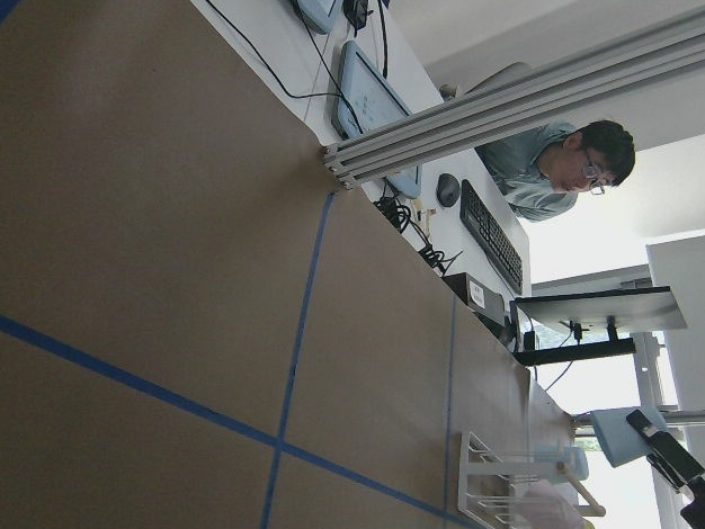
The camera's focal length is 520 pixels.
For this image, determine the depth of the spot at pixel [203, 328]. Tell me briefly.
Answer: About 50.6 centimetres.
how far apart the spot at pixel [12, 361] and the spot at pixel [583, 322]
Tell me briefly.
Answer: I'd say 127.8 centimetres.
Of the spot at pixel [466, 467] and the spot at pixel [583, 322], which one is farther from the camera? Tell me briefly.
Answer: The farther one is the spot at pixel [583, 322].
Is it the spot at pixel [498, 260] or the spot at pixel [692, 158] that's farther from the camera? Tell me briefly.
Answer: The spot at pixel [692, 158] is the farther one.
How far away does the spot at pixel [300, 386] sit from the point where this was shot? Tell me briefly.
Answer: About 60.3 centimetres.
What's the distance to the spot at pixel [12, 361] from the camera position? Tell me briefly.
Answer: Looks like 36.4 centimetres.
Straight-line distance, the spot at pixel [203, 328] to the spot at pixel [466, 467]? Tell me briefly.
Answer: approx 58.0 centimetres
